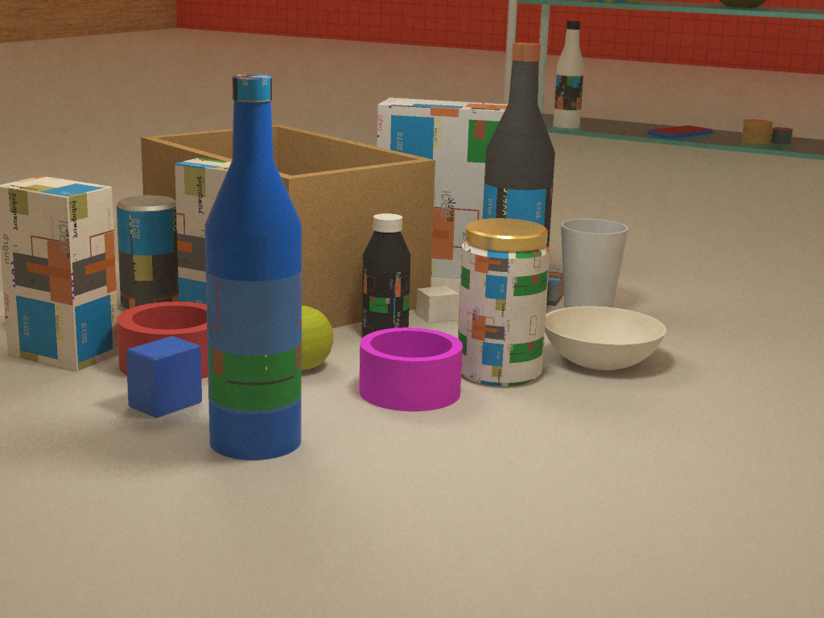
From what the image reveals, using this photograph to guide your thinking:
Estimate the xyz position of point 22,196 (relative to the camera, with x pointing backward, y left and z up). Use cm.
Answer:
(-111.4, 36.5, 10.5)

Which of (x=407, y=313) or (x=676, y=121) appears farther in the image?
(x=676, y=121)

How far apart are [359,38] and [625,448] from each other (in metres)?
4.011

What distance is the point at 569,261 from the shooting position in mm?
1320

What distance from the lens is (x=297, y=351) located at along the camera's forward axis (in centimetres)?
95.9

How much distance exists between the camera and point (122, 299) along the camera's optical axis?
1318 millimetres

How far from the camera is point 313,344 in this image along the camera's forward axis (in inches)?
44.52

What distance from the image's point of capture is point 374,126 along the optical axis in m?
2.662

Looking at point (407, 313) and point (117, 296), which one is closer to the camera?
point (407, 313)

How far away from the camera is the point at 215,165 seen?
1211mm

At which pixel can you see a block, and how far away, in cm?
[437,304], 131.2 cm

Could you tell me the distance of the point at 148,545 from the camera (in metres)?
0.822

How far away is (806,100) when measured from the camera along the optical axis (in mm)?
3373

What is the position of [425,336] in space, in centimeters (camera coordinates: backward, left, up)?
(-113.5, -1.3, -2.6)

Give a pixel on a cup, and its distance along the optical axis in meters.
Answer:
(591,261), 1.304 meters

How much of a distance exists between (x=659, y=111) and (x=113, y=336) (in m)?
2.158

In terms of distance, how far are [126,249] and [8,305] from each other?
0.169m

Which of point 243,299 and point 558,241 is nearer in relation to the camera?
point 243,299

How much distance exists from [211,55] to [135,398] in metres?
3.191
